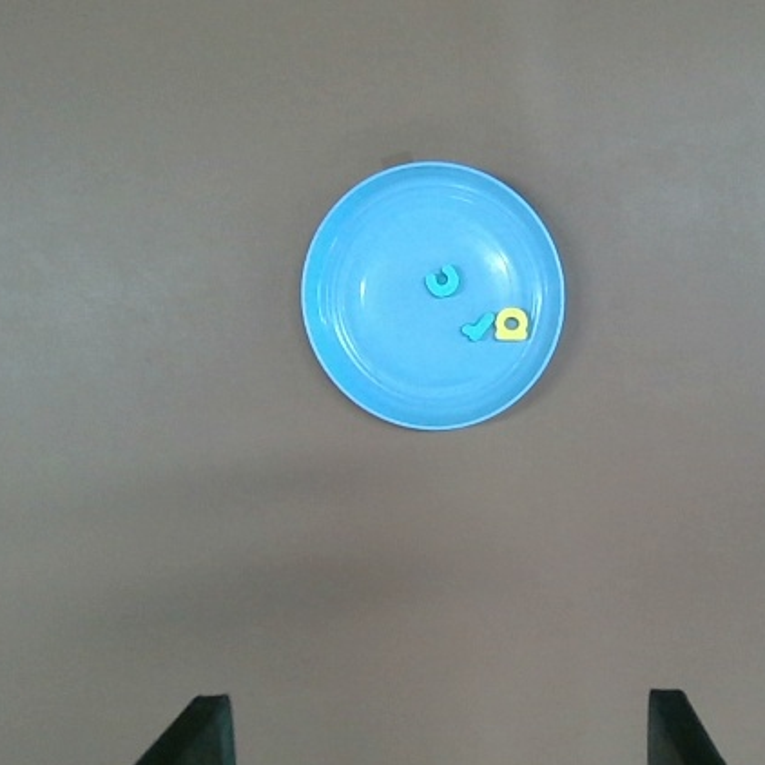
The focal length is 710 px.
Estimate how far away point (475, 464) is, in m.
0.57
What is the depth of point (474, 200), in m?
0.53
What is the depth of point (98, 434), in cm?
57.9
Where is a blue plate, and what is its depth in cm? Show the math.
Position in the image: (376, 345)
Opposite edges: (433, 162), (433, 430)
Apparent size = 430 - 162 = 268 px
Physical size ≈ 19.9 cm
Distance from the camera = focal length · physical size / apparent size = 710 · 19.9 / 268 = 52.7 cm
